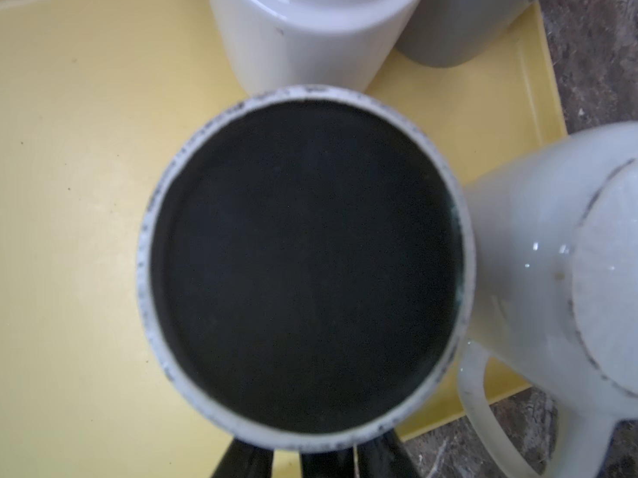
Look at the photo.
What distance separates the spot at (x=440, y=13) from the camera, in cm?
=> 13 centimetres
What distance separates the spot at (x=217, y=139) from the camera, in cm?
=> 6 centimetres
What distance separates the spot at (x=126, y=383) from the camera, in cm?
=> 15 centimetres
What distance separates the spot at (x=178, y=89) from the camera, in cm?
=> 15 centimetres
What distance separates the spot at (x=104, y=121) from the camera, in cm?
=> 15 centimetres
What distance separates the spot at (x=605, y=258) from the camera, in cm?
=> 9 centimetres
